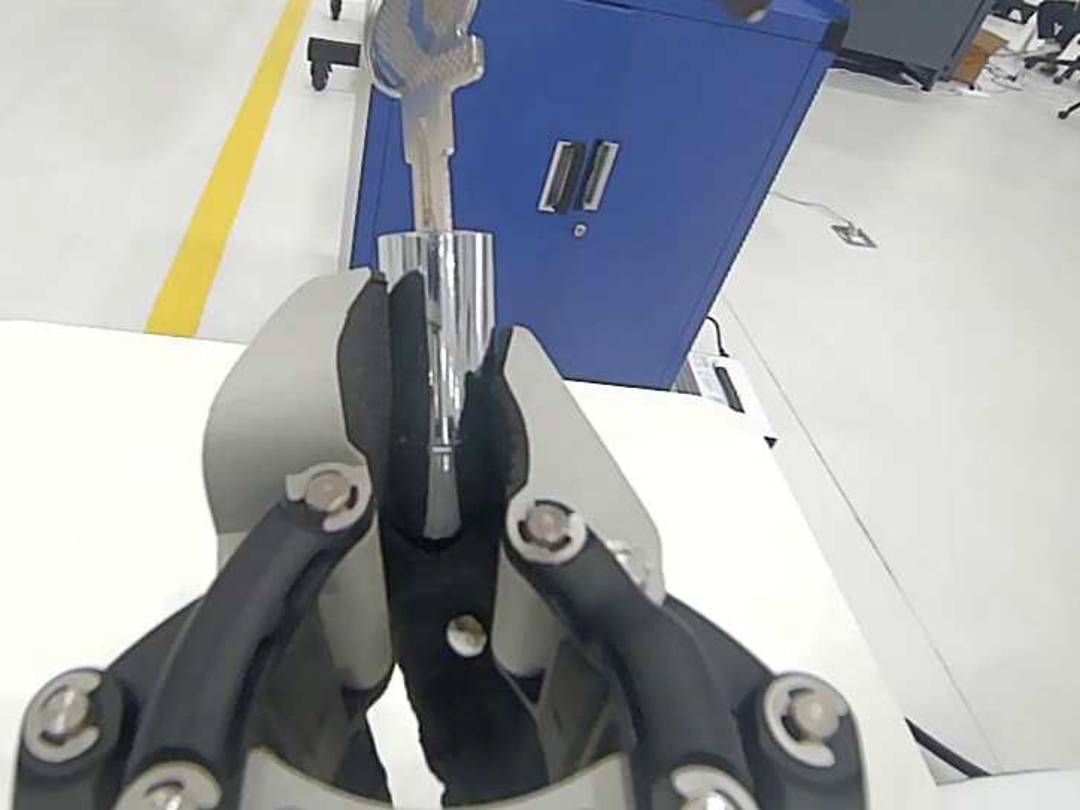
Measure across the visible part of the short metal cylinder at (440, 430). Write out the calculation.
Actual span ≈ 4.8 cm
Edge pixels: (434, 232), (444, 539)
Apparent span = √((444 − 434)² + (539 − 232)²) = 307 px
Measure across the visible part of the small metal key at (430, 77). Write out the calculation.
Actual span ≈ 1.7 cm
Edge pixels: (372, 77), (478, 77)
Apparent span = 478 − 372 = 106 px
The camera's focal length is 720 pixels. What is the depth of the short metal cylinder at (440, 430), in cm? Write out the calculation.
Depth = focal length × actual span / apparent span = 720 × 4.8 / 307 = 11.3 cm
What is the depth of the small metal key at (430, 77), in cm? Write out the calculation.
Depth = focal length × actual span / apparent span = 720 × 1.7 / 106 = 11.5 cm
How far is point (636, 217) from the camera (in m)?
1.105
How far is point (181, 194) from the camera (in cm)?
183.0
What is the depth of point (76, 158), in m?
1.874
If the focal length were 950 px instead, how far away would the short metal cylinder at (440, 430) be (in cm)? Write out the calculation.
Depth = focal length × actual span / apparent span = 950 × 4.8 / 307 = 14.9 cm
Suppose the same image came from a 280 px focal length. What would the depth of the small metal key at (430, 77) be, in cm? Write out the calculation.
Depth = focal length × actual span / apparent span = 280 × 1.7 / 106 = 4.5 cm
